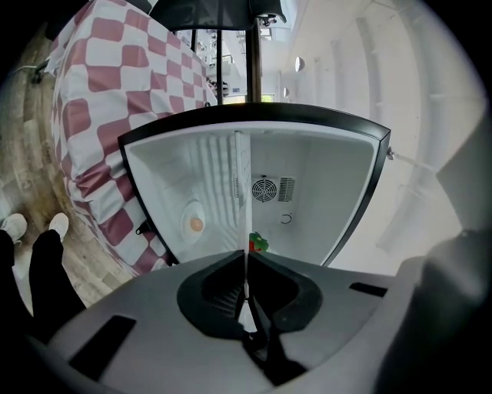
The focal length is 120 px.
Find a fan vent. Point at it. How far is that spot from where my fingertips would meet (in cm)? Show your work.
Where the fingertips would meet: pixel (253, 248), depth ≈ 11.0 cm
Fan vent: pixel (263, 190), depth ≈ 36.9 cm
Forward = object depth - fingertip depth = 36.9 - 11.0 = 25.9 cm
Right of the fingertips ≈ 4.9 cm
Down from the fingertips ≈ -7.0 cm
Straight-line distance = √(forward² + right² + down²) = √(25.9² + 4.9² + (-7.0)²) = 27.3 cm
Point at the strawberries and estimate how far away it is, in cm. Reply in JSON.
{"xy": [259, 244], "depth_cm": 14.8}
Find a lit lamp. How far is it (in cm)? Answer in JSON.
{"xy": [196, 224], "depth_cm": 37.5}
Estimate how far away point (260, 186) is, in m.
0.365
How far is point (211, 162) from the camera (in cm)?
35.8
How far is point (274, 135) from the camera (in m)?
0.287
